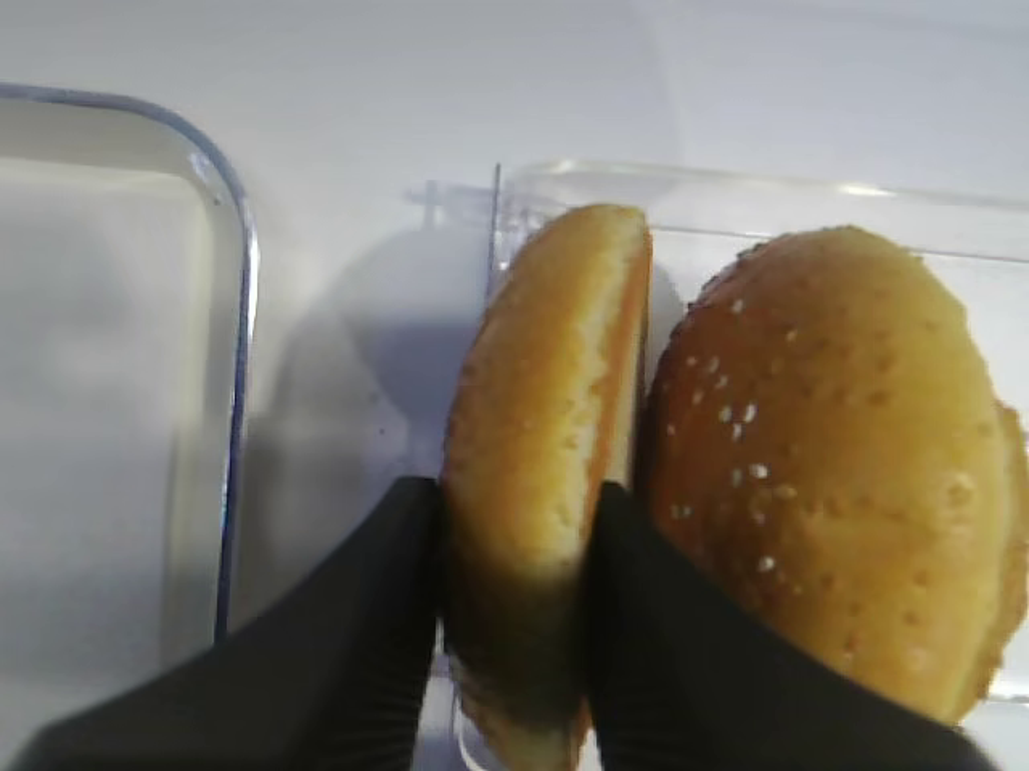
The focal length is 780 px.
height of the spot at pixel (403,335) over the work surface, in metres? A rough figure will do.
0.00 m.
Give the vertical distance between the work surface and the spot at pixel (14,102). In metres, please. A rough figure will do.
0.02 m.
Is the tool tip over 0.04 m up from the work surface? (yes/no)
Yes.
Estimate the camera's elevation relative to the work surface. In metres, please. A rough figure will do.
0.19 m.
